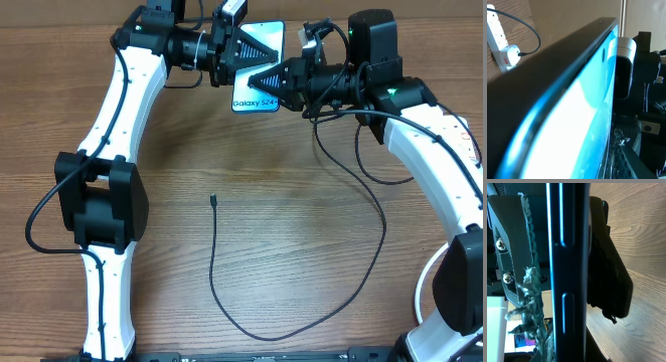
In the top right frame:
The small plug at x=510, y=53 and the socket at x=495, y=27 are seventy-six millimetres apart.
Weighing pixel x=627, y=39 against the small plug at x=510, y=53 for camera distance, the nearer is pixel x=627, y=39.
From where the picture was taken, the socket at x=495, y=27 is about four hundred forty-seven millimetres away.
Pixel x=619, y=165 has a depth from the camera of seventy-nine millimetres.
